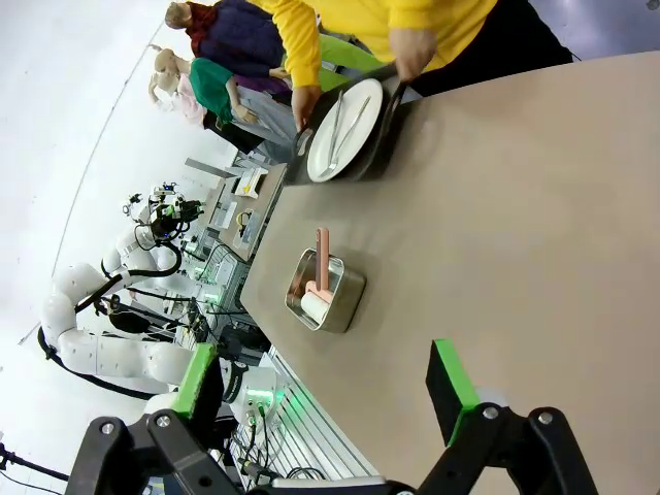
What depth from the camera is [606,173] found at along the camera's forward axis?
12.15 inches

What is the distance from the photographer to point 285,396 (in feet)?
3.290

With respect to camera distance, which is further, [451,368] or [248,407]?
[248,407]

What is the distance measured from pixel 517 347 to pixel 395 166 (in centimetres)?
42.3

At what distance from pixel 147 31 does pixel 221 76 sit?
2.560 m

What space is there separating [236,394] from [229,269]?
3.965 feet

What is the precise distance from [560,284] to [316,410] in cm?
69.2

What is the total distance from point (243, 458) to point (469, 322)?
959 mm

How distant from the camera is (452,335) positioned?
1.399 feet

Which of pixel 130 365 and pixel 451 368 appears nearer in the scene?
pixel 451 368

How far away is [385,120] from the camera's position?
679 millimetres

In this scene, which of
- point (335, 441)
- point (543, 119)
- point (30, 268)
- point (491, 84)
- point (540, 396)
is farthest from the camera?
point (30, 268)

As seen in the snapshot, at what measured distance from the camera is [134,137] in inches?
145.70

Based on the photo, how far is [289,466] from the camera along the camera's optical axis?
862 mm

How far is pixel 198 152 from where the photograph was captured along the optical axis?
407.7 centimetres

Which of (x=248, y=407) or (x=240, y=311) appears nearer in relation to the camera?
(x=248, y=407)

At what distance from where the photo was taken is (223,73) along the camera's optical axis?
6.996 feet

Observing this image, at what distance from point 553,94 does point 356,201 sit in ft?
1.450

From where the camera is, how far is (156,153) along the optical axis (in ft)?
12.629

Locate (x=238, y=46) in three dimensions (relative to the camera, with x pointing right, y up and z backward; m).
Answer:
(-0.646, 1.439, -2.269)

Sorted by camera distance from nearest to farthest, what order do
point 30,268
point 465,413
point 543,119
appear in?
1. point 465,413
2. point 543,119
3. point 30,268

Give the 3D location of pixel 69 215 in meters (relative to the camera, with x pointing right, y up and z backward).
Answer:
(-2.931, 0.439, -3.453)

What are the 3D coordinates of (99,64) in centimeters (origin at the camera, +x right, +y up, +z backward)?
(-269.7, 220.4, -335.3)
